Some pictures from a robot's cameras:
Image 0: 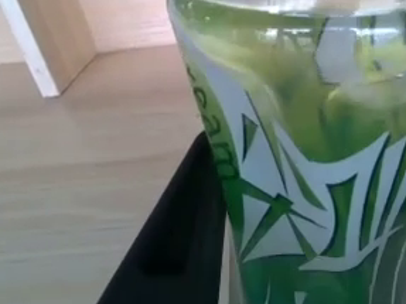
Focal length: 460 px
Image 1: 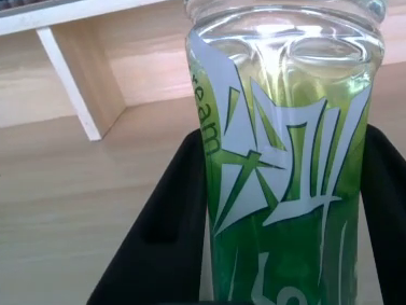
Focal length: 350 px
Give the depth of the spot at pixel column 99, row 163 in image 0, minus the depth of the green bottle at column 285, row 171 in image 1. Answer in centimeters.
25.0 cm
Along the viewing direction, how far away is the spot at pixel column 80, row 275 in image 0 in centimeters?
roughly 25.3 cm
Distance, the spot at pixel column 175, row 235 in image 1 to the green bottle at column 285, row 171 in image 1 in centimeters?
roughly 3.2 cm
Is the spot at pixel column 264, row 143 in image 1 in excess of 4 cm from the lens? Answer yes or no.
yes
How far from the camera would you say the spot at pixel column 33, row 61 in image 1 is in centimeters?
roughly 56.3 cm
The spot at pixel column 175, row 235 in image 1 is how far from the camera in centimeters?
roughly 8.4 cm
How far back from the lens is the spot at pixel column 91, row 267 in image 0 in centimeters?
roughly 25.5 cm
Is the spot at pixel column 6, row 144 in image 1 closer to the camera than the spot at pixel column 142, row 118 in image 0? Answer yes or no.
no
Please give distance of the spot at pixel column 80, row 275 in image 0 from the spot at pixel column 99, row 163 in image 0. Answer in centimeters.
roughly 10.4 cm
